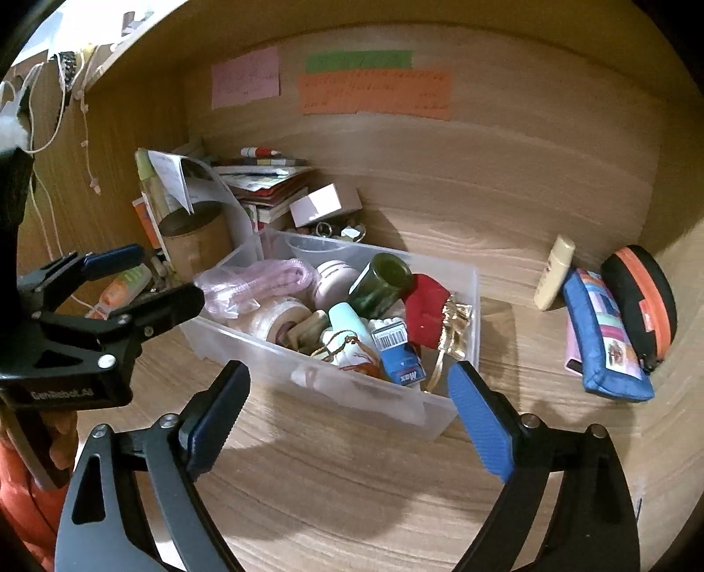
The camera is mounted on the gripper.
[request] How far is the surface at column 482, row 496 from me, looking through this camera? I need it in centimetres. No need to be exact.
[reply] Approximately 15cm
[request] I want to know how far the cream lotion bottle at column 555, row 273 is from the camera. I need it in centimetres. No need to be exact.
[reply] Approximately 26cm
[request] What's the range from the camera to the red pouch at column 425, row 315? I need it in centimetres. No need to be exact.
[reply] Approximately 20cm
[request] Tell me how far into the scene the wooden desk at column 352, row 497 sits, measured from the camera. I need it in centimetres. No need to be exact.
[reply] Approximately 16cm
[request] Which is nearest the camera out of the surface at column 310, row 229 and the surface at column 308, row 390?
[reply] The surface at column 308, row 390
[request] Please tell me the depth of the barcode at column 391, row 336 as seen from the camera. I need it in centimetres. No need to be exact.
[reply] Approximately 21cm
